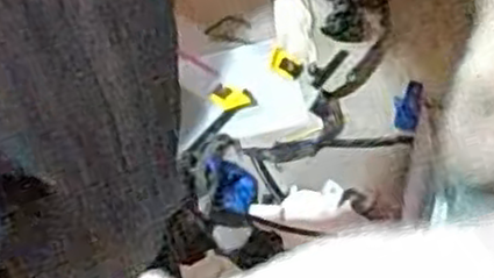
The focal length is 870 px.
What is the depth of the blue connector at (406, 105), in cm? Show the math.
Edge pixels: (410, 82), (407, 135)
True size ≈ 4.1 cm
Apparent size = √((410 − 407)² + (135 − 82)²) = 53 px
Distance from the camera = focal length × true size ÷ apparent size = 870 × 4.1 ÷ 53 = 67.3 cm
